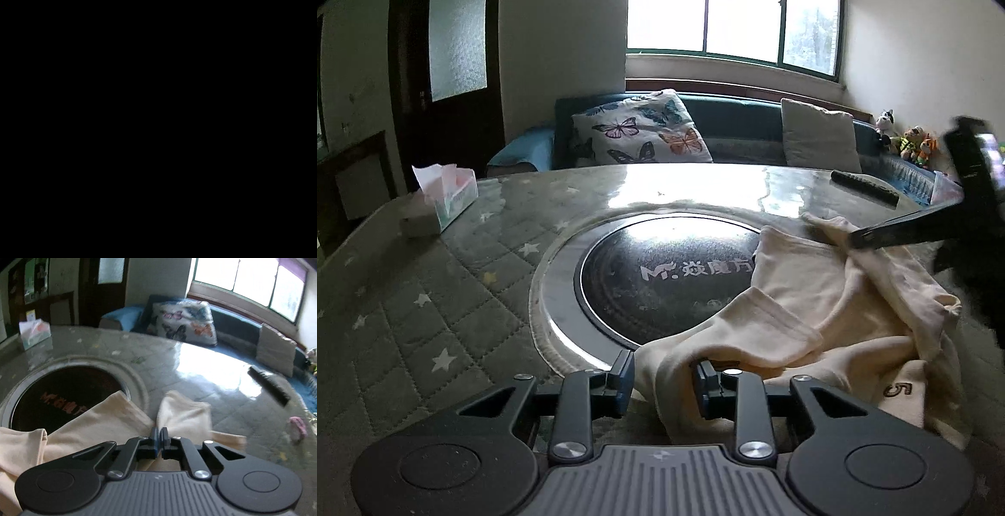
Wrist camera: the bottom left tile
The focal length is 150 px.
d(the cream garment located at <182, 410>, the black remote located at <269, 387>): 0.309m
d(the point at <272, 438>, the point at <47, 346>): 0.620m
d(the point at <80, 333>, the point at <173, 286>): 1.527m
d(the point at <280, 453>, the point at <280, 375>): 1.605m
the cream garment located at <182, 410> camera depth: 0.189m
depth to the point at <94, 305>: 1.885m
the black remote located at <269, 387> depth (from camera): 0.325m
